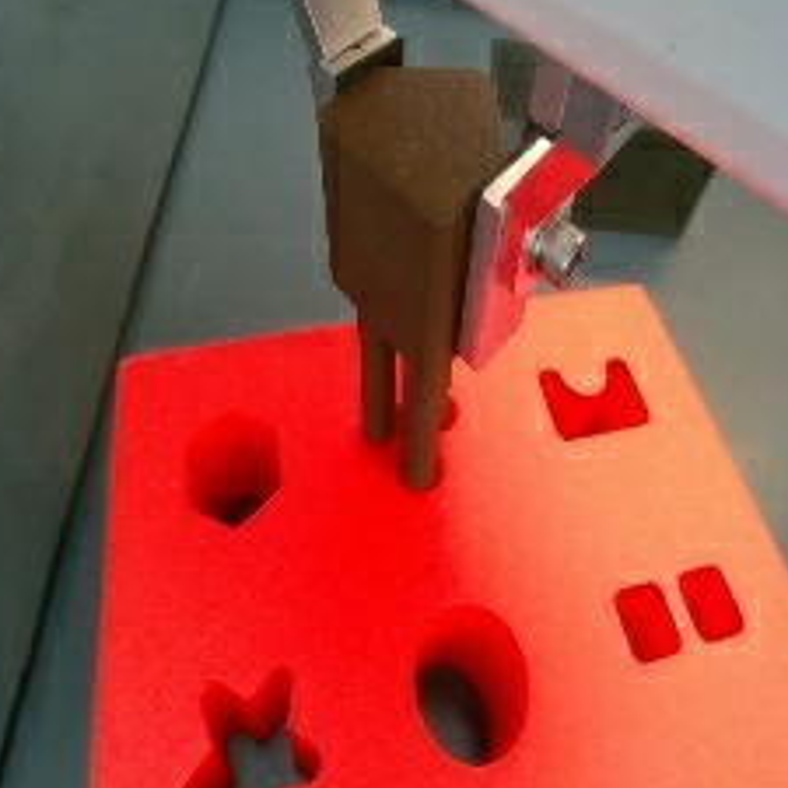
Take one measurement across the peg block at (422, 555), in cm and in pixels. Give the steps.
True size ~ 23.0 cm
Edge pixels: (110, 555), (779, 555)
Apparent size = 779 - 110 = 669 px
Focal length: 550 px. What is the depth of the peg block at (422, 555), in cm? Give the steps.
Distance from the camera = focal length * true size / apparent size = 550 * 23.0 / 669 = 18.9 cm
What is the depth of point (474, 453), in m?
0.204
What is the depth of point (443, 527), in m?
0.189
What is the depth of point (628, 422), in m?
0.230
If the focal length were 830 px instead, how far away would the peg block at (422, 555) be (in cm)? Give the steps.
Distance from the camera = focal length * true size / apparent size = 830 * 23.0 / 669 = 28.5 cm
